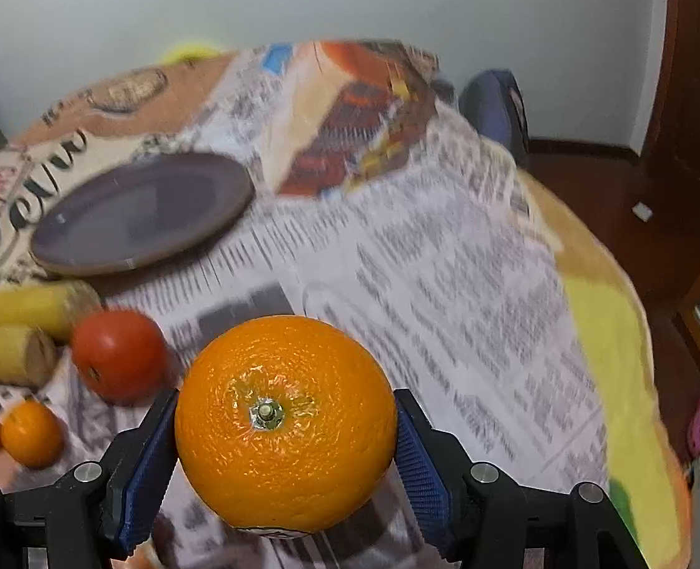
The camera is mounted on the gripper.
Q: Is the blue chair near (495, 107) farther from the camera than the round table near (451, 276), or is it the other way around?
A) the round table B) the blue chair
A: B)
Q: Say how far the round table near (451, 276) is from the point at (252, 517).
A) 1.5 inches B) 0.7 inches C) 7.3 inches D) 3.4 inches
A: C)
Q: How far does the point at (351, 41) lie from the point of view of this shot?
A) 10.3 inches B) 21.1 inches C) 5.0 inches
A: B)
